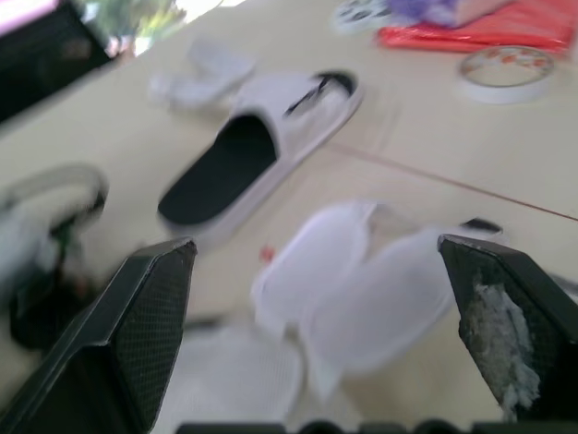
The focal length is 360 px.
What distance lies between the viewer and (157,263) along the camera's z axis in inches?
2.98

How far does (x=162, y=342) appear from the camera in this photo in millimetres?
74

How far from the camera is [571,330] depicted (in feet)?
0.188

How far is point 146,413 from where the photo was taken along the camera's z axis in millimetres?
67

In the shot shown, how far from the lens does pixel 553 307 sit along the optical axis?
61 mm

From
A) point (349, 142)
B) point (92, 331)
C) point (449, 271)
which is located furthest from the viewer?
point (349, 142)

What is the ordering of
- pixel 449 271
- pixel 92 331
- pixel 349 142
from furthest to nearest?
pixel 349 142 → pixel 449 271 → pixel 92 331

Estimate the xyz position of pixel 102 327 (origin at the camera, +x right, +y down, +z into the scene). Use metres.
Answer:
(-0.032, 0.019, 0.060)

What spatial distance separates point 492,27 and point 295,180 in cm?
29.0

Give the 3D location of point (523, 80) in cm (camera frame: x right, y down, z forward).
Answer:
(23.1, -13.4, 34.9)

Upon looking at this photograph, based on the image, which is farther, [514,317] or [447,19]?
[447,19]

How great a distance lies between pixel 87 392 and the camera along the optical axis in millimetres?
57

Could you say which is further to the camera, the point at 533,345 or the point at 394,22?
the point at 394,22

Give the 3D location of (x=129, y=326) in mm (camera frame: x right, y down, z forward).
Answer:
(-28, 19, 63)

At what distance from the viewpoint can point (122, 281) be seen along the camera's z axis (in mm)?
70

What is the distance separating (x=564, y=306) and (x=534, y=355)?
10mm

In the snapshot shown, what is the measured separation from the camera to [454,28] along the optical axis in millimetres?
404

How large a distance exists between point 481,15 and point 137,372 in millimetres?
498

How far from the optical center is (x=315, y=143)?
1.147 feet

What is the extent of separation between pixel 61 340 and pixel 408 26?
1.651 feet

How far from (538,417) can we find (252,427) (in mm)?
52
